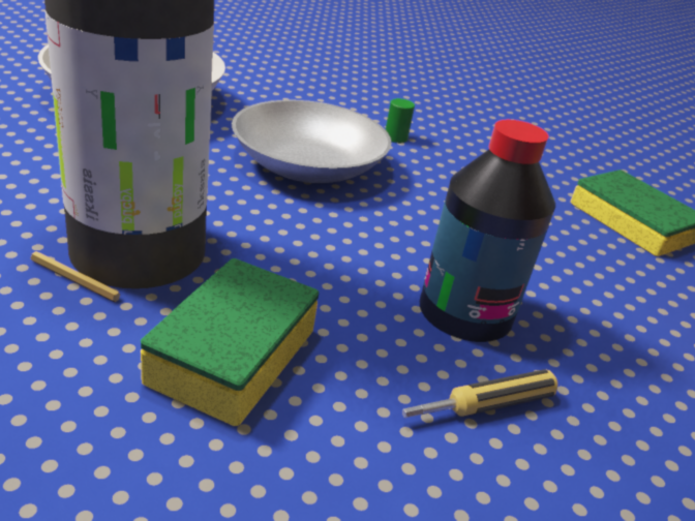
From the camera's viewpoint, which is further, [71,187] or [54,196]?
[54,196]

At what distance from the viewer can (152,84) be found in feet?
1.16

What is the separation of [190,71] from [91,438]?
194mm

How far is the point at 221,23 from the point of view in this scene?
910 millimetres

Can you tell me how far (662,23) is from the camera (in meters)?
1.31

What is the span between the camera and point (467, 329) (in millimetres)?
425

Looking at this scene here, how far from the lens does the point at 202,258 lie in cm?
45.5

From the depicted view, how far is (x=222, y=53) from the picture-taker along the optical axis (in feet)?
2.66

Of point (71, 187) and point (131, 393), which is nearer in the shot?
point (131, 393)

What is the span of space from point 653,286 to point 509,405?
0.670 feet

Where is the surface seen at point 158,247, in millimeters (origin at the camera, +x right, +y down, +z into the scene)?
(-114, -8, 412)

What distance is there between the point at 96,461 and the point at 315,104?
1.335 ft

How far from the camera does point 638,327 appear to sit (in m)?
0.47

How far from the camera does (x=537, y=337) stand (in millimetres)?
443

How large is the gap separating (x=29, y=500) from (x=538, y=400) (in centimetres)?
26.6

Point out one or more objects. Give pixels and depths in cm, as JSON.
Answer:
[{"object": "bowl", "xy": [310, 140], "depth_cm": 62.9}, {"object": "screwdriver", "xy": [492, 394], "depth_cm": 37.1}, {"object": "sponge", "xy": [639, 212], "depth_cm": 55.9}]

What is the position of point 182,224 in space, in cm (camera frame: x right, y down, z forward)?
(-10.0, -2.2, 41.5)
